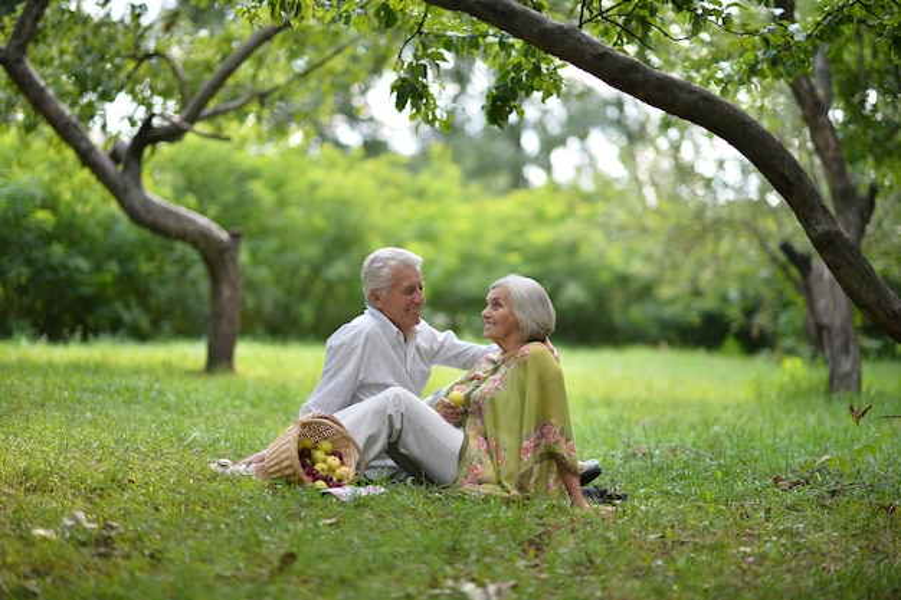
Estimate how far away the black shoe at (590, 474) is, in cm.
614.8
